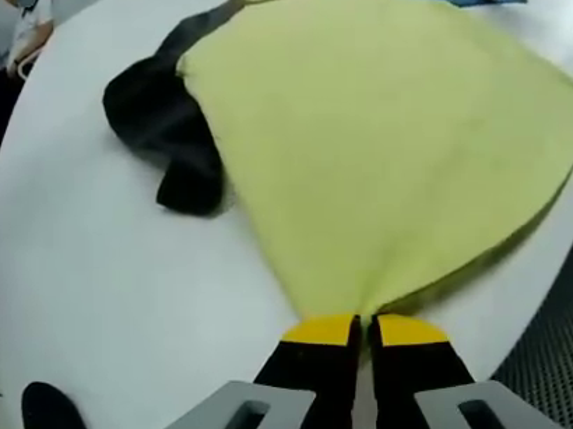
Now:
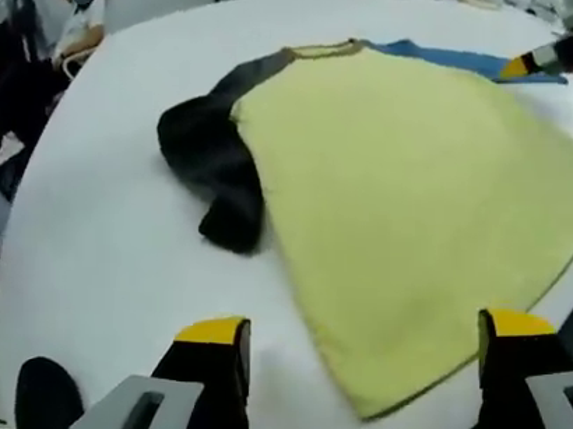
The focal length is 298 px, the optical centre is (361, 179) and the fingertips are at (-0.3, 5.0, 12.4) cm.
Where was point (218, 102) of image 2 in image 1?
[163, 61]
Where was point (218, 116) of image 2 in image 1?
[164, 75]
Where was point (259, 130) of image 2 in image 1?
[206, 81]
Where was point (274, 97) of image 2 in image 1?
[221, 45]
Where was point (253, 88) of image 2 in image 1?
[199, 41]
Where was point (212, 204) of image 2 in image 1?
[167, 170]
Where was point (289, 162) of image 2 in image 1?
[245, 109]
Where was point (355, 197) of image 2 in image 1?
[319, 135]
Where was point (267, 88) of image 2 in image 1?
[214, 38]
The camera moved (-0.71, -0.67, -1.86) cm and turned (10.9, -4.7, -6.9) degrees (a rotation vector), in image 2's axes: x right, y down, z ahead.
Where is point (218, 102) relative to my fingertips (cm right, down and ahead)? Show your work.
In image 1: (163, 61)
Lens distortion: too large to triangulate
Estimated depth ≈ 23.7 cm
Right of the camera ≈ -12.7 cm
Down from the camera ≈ -6.8 cm
Offset = (right, down, depth) − fingertips = (-12.7, -6.8, 23.7) − (-0.3, 5.0, 12.4) = (-12.4, -11.8, 11.3) cm
Would closing now pinch that exact spot? no
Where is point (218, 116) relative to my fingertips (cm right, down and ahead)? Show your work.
In image 1: (164, 75)
Lens distortion: too large to triangulate
Estimated depth ≈ 22.7 cm
Right of the camera ≈ -12.0 cm
Down from the camera ≈ -5.3 cm
Offset = (right, down, depth) − fingertips = (-12.0, -5.3, 22.7) − (-0.3, 5.0, 12.4) = (-11.7, -10.3, 10.3) cm
Would closing now pinch that exact spot? no
